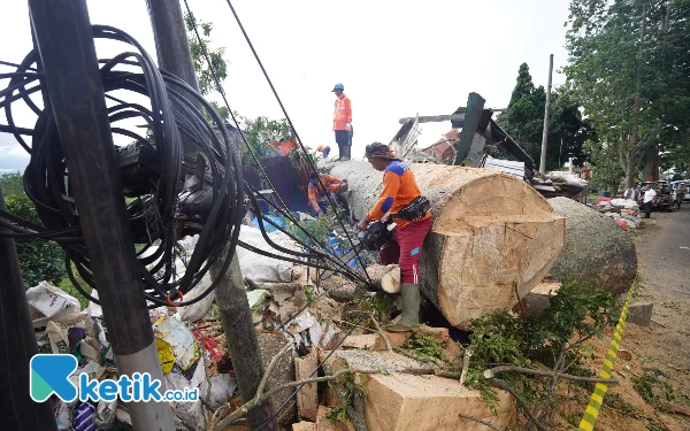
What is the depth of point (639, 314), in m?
4.258
